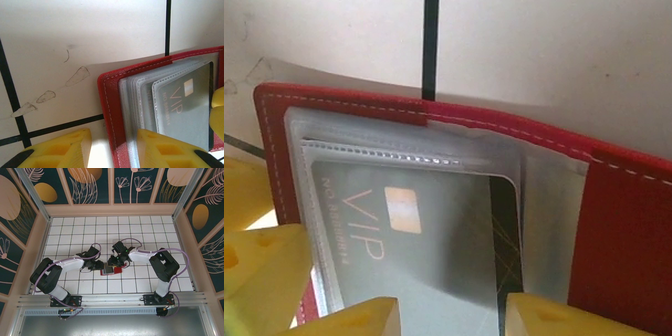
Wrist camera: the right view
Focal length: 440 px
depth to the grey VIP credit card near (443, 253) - 0.107 metres
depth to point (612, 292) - 0.089 metres
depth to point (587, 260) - 0.090 metres
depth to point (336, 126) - 0.107 metres
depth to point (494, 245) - 0.101 metres
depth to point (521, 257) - 0.100 metres
